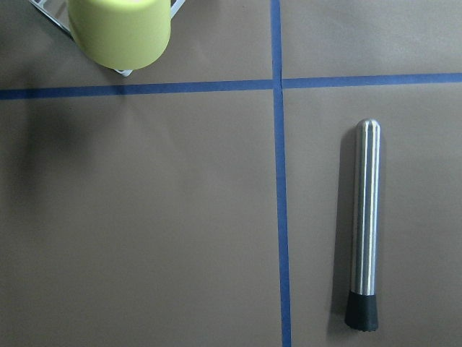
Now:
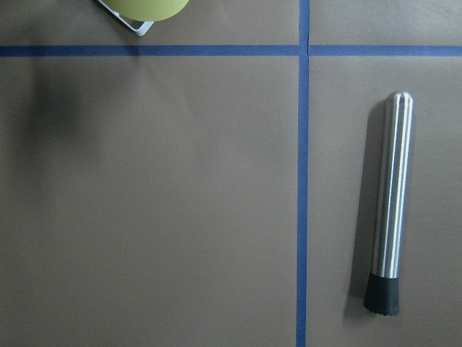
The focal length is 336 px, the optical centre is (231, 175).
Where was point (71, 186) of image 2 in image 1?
[64, 217]
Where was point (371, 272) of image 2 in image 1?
[350, 290]
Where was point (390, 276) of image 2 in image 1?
[368, 293]
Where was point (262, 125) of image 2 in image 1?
[241, 154]
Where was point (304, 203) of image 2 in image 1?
[284, 226]
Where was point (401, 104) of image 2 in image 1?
[369, 131]
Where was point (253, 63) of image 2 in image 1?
[231, 98]
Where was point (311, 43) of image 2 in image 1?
[284, 77]
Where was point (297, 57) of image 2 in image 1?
[272, 90]
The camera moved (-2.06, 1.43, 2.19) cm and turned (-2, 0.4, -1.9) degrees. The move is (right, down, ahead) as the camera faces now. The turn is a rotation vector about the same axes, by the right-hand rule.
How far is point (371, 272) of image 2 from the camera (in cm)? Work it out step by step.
Same point in image 1: (350, 290)
Lens distortion: small
Corrected for the turn = (350, 290) rotated by (2, -0.4, 1.9) degrees = (342, 281)
Parallax in x = 342 − 371 = -29 px
Pixels from centre = 342 − 231 = 111 px
Depth = (focal length × move right − pixels from centre × move ahead) ÷ parallax = (336 × (-2.06) − 111 × 2.19) ÷ (-29) = (-692.16 − 243.09) ÷ (-29) = -935.25 ÷ (-29) = 32.2 cm
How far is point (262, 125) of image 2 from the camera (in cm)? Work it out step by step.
Same point in image 1: (241, 154)
Lens distortion: small
Corrected for the turn = (241, 154) rotated by (2, -0.4, 1.9) degrees = (240, 143)
Parallax in x = 240 − 262 = -22 px
Pixels from centre = 240 − 231 = 9 px
Depth = (focal length × move right − pixels from centre × move ahead) ÷ parallax = (336 × (-2.06) − 9 × 2.19) ÷ (-22) = (-692.16 − 19.71) ÷ (-22) = -711.87 ÷ (-22) = 32.4 cm
